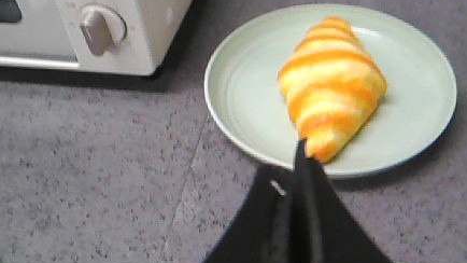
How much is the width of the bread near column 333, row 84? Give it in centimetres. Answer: Maybe 7.6 cm.
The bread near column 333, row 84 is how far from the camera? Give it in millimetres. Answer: About 386 mm from the camera.
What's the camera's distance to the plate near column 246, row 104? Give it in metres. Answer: That's 0.430 m.
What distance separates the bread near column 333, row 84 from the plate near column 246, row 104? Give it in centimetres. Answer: That's roughly 8.1 cm.
